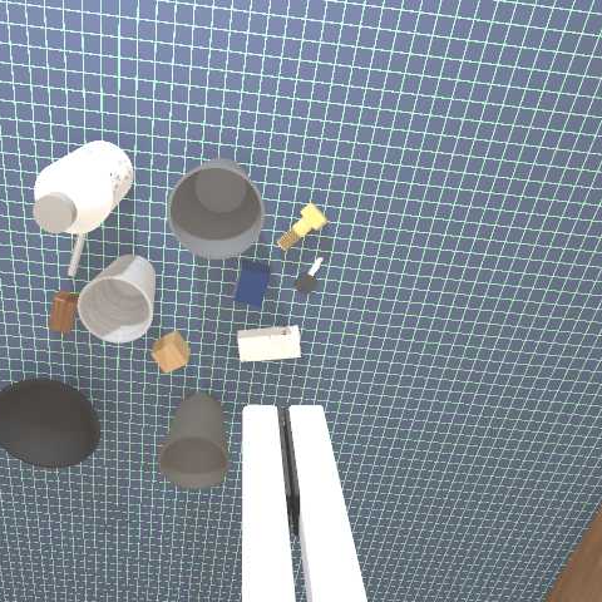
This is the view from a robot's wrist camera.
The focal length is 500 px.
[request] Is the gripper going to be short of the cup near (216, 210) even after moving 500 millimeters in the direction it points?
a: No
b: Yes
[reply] a
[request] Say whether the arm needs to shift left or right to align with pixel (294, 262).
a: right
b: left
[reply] a
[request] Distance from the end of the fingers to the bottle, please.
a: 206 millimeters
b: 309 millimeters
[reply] b
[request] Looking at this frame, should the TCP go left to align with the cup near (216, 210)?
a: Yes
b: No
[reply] a
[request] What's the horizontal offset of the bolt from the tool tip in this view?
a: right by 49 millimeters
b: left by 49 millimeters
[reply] a
